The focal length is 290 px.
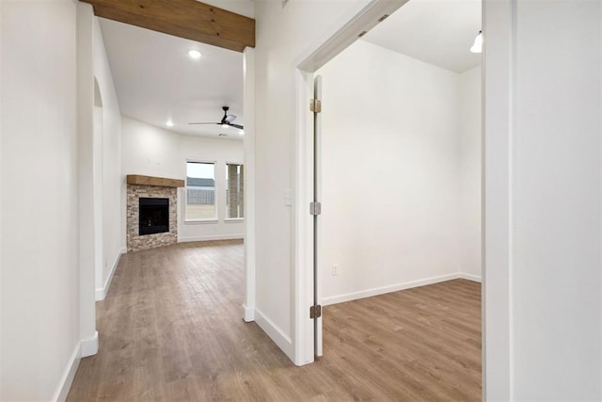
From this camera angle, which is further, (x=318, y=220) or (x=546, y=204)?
(x=318, y=220)

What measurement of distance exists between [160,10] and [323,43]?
1.50 m

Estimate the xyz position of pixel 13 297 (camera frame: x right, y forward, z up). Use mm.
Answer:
(-1039, 1062, -350)

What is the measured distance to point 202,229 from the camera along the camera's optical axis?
8.38m

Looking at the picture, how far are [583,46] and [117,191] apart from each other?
6.08m

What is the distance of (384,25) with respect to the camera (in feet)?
10.2

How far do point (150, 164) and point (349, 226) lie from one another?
5.70m

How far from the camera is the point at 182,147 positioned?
8.09 metres

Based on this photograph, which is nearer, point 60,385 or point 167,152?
point 60,385

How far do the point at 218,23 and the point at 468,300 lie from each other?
149 inches

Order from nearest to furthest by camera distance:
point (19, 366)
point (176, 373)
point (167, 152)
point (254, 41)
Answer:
point (19, 366) → point (176, 373) → point (254, 41) → point (167, 152)

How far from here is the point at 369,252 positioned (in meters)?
3.50

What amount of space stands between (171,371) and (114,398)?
335 millimetres

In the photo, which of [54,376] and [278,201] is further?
[278,201]

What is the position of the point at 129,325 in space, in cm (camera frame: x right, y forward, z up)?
(-154, 264, -112)

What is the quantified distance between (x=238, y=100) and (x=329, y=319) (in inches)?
169

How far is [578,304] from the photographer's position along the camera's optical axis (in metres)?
0.73

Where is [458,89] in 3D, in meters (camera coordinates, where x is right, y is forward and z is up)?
(2.31, 4.30, 1.62)

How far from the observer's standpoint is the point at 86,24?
2109 mm

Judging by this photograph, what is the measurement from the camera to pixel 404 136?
148 inches

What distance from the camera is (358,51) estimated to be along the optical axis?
340 centimetres

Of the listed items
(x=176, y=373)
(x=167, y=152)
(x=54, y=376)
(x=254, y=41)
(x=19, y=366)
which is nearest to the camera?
(x=19, y=366)

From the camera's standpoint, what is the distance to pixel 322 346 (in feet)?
7.16
